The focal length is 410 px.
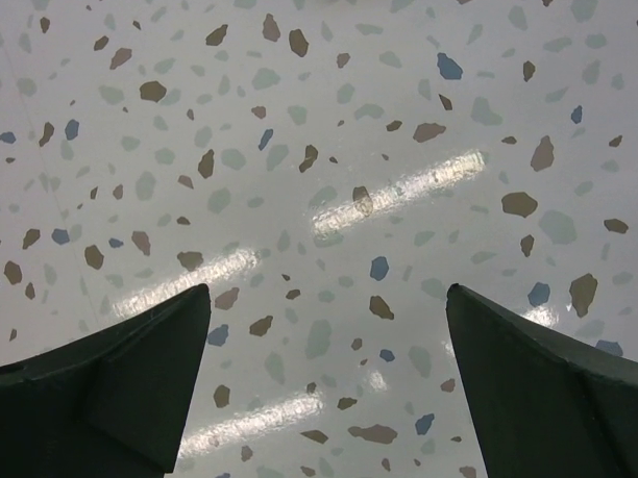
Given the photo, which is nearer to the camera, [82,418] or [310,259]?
[82,418]

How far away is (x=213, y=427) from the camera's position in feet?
0.932

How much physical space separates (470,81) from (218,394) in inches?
10.60

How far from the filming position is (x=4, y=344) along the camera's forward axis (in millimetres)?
318

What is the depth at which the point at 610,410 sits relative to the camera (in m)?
0.061

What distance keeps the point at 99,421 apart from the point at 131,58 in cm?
30.0

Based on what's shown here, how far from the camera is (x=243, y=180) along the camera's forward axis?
0.288 meters

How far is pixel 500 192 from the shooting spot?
255mm

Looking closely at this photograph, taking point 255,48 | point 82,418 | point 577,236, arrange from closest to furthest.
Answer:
point 82,418
point 577,236
point 255,48

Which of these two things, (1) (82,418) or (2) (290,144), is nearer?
(1) (82,418)

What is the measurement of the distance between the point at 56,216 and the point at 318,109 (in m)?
0.213

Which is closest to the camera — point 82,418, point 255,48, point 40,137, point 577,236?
point 82,418

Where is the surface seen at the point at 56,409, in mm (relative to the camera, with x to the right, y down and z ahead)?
(-43, 28, 68)

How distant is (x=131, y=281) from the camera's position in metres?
0.301

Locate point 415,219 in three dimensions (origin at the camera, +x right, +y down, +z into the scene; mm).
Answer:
(63, -13, 264)

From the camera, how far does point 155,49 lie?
0.305 metres

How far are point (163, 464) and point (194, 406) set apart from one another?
19.3cm

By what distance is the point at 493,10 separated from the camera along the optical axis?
0.856ft

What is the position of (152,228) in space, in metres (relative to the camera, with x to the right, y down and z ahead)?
(-0.120, -0.007, 0.299)

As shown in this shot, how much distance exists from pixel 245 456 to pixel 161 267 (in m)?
0.145

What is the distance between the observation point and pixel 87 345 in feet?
0.301

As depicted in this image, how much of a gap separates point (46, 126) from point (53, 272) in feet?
0.368
